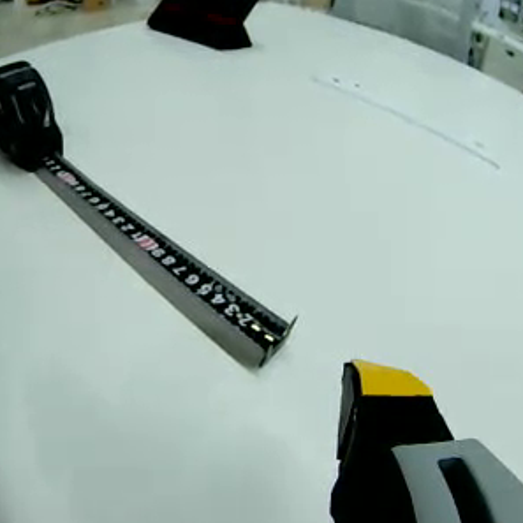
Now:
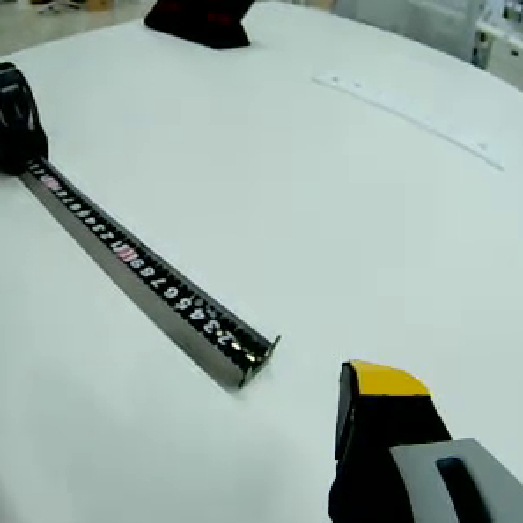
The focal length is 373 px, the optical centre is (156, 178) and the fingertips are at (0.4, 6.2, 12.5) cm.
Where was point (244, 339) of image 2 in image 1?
[263, 320]
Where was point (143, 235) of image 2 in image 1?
[160, 226]
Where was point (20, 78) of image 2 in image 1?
[36, 76]
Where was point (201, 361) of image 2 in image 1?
[222, 342]
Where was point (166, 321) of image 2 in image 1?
[187, 306]
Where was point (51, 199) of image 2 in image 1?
[69, 194]
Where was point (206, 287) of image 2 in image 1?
[224, 275]
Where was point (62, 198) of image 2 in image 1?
[80, 192]
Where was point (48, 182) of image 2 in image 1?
[65, 177]
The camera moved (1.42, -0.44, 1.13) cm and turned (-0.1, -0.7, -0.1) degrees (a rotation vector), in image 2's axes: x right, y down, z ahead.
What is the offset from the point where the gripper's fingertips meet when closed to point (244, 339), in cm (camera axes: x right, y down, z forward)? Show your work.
Same point in image 1: (263, 320)
Lens distortion: significant, but it mostly cancels in the depth
Without the rotation = (263, 320) rotated by (0.1, 0.7, 0.1) degrees = (268, 320)
Shift in x = 268 − 244 = 24 px
Pixels from centre = 268 − 156 = 112 px
Depth = (focal length × move right − pixels from centre × move ahead) ÷ shift = (373 × 1.42 − 112 × 1.13) ÷ 24 = (529.66 − 126.56) ÷ 24 = 403.1 ÷ 24 = 16.8 cm
Right of the camera ≈ 4.3 cm
Down from the camera ≈ 7.9 cm
Offset = (right, down, depth) − fingertips = (4.3, 7.9, 16.8) − (0.4, 6.2, 12.5) = (3.9, 1.7, 4.3) cm
Would the fingertips close on that exact spot? no
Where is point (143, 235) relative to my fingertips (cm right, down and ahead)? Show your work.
Same point in image 1: (160, 226)
Lens distortion: small
Without the rotation = (160, 226) rotated by (0.1, 0.7, 0.1) degrees = (164, 225)
Shift in x = 164 − 143 = 21 px
Pixels from centre = 164 − 156 = 8 px
Depth = (focal length × move right − pixels from centre × move ahead) ÷ shift = (373 × 1.42 − 8 × 1.13) ÷ 21 = (529.66 − 9.04) ÷ 21 = 520.62 ÷ 21 = 24.8 cm
Right of the camera = (x − centre x) × depth ÷ focal length = (143 − 156) × 24.8 ÷ 373 = -0.9 cm
Down from the camera = (y − centre y) × depth ÷ focal length = (235 − 178) × 24.8 ÷ 373 = 3.8 cm
Offset = (right, down, depth) − fingertips = (-0.9, 3.8, 24.8) − (0.4, 6.2, 12.5) = (-1.3, -2.4, 12.3) cm
Would the fingertips close on that exact spot? no
